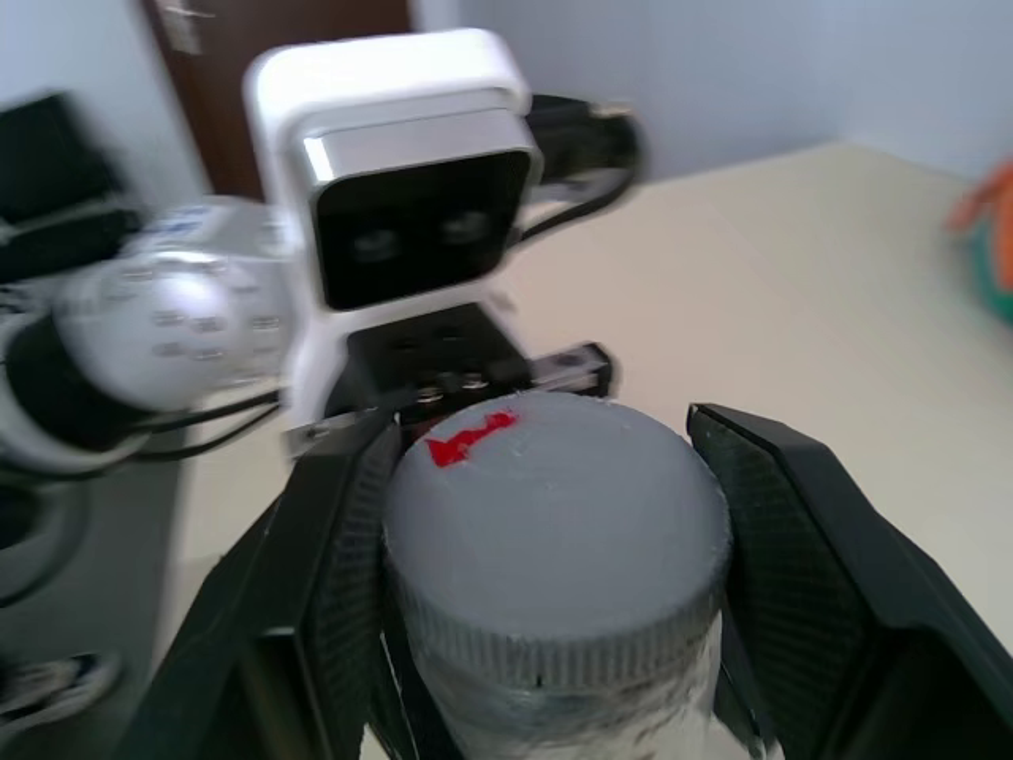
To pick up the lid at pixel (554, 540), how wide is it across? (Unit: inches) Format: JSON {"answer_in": 1.7}
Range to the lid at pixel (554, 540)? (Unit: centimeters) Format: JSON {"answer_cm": 7.7}
